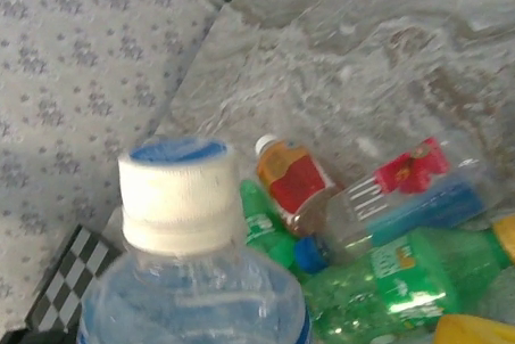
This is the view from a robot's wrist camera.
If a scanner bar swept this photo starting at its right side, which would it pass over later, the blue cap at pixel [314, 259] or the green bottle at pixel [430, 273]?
The blue cap.
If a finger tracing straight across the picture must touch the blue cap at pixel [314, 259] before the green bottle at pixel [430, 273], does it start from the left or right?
Left.
